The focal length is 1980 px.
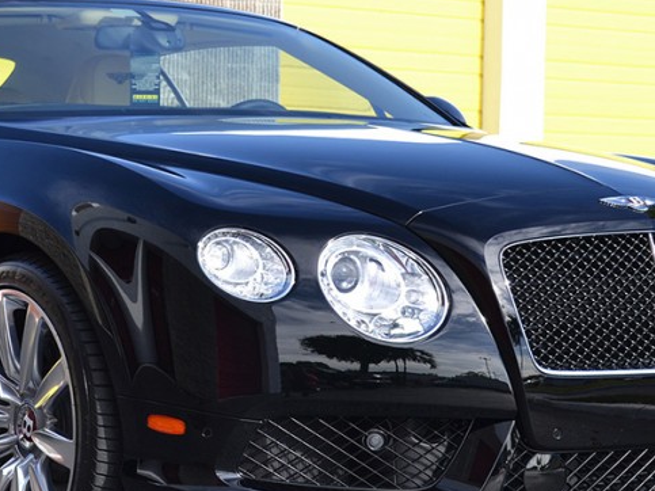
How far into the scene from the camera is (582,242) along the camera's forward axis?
4.29 metres

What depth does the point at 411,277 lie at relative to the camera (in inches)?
162

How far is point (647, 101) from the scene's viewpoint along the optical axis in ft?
72.6

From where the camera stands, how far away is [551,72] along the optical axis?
2117cm

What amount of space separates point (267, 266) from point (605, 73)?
18.1m

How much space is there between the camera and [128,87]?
5.35m

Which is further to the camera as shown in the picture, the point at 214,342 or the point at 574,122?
the point at 574,122

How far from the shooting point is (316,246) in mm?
4078

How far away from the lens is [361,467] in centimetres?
412

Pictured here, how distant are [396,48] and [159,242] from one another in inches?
623

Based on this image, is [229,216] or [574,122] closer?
[229,216]

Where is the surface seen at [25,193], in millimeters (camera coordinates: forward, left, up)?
(4463, 685, 119)

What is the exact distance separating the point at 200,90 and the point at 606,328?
64.1 inches

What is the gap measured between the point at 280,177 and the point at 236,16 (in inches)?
76.0

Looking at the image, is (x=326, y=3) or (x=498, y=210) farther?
(x=326, y=3)

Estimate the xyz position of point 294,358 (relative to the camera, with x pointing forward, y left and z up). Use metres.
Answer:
(4.01, 0.07, -0.23)

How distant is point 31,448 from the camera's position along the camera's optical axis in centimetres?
442

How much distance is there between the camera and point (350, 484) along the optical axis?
4.12 metres

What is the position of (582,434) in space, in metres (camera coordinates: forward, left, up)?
(4.18, -0.53, -0.40)

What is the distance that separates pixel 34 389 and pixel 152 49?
143 centimetres

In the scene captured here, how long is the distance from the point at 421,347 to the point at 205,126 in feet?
3.60
